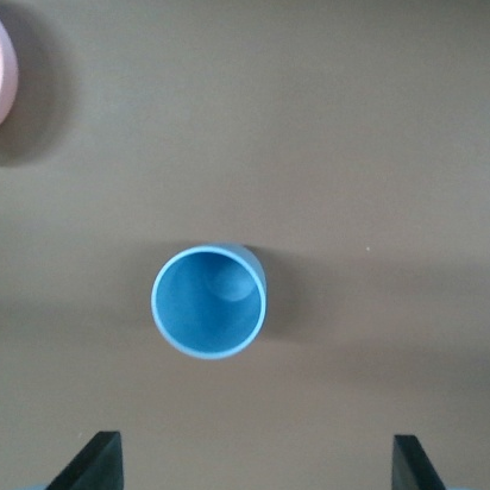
> remaining TCP advance to the small matte light-blue cup at [211, 290], in centimeters? Digits only.
26
> Is the small matte light-blue cup at [211, 290] further left than the gripper is? Answer yes or no.
Yes.
> Which vertical way does the arm shift, in its camera's picture, to aim straight at the small matte light-blue cup at [211, 290]?
up
